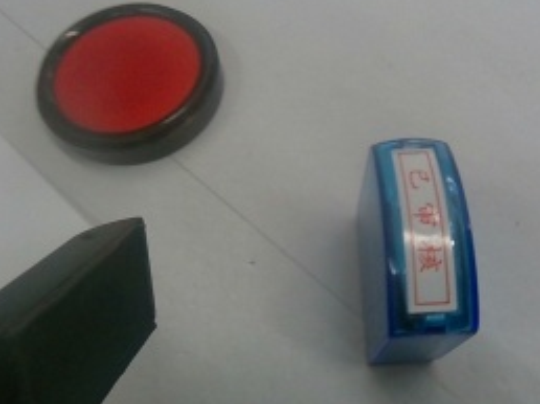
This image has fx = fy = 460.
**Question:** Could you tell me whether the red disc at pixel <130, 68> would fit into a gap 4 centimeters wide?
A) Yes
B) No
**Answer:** B) No

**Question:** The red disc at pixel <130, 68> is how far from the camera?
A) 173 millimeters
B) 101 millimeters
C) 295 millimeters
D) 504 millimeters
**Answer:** A) 173 millimeters

